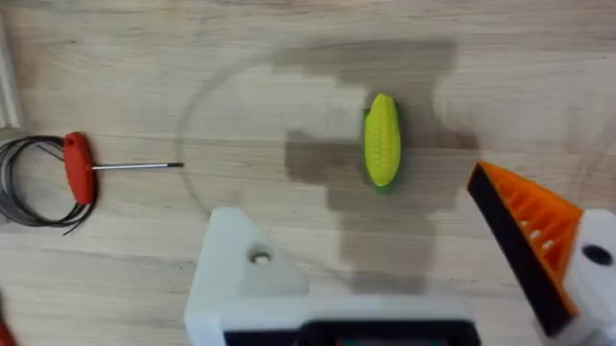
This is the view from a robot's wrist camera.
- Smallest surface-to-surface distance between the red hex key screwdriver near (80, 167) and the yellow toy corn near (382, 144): 195 mm
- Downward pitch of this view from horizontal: 83 degrees
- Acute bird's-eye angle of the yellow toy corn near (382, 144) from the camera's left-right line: 89 degrees
